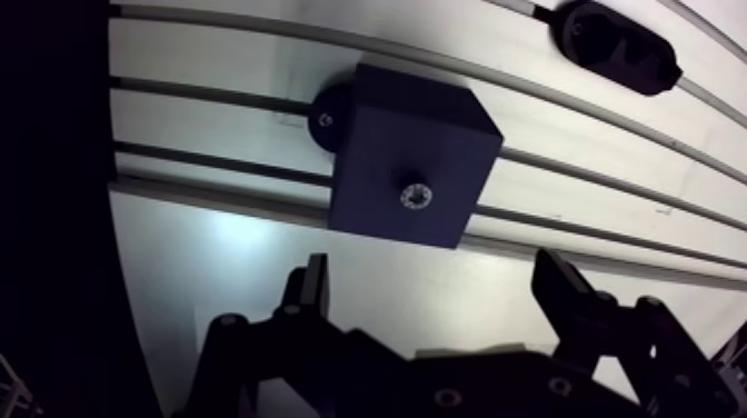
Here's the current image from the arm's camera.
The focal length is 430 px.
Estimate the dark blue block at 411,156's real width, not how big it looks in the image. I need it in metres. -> 0.076m
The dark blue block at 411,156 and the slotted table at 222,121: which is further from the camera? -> the slotted table
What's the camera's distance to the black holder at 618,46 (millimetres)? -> 197mm
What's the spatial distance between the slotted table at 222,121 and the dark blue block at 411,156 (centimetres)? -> 13.4cm
